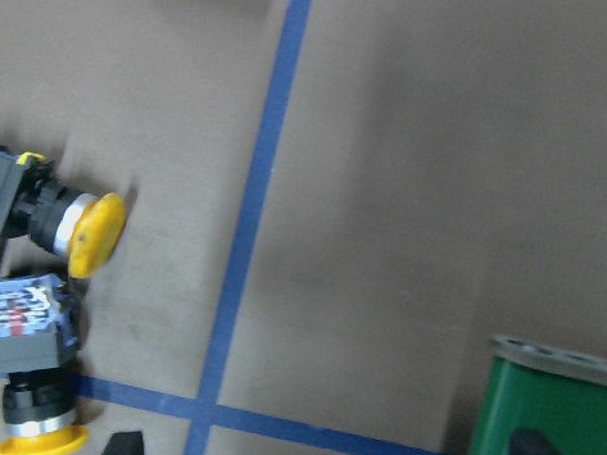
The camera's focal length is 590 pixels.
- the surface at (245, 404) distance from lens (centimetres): 27.6
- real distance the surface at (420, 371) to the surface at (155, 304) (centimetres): 12.7
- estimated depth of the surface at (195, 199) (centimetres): 26.8
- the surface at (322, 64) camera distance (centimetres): 26.6
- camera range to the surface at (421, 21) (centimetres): 26.7
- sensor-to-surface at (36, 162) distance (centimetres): 24.1
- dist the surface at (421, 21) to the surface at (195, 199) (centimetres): 13.0
